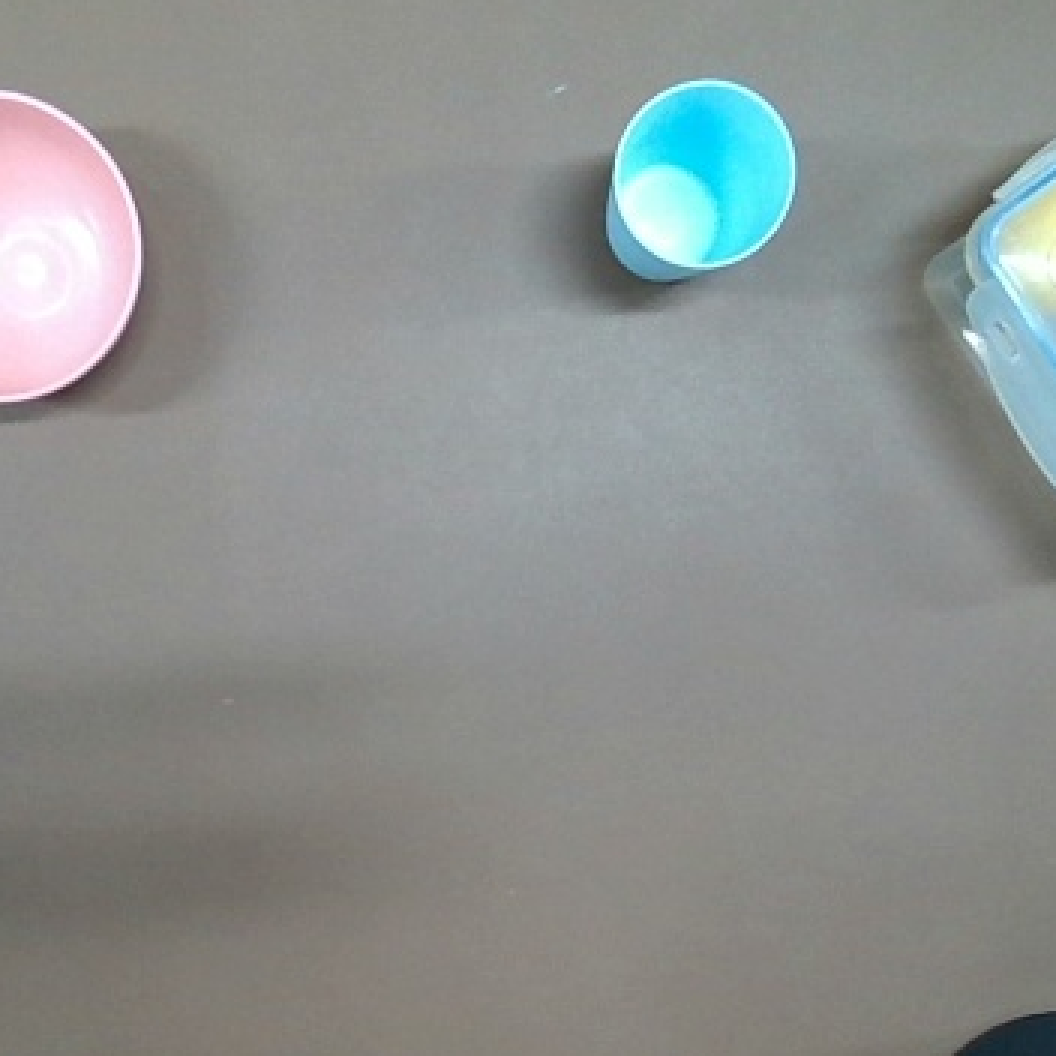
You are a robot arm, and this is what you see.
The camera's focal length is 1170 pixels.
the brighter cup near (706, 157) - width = 0.084 metres
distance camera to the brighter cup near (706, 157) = 0.546 metres
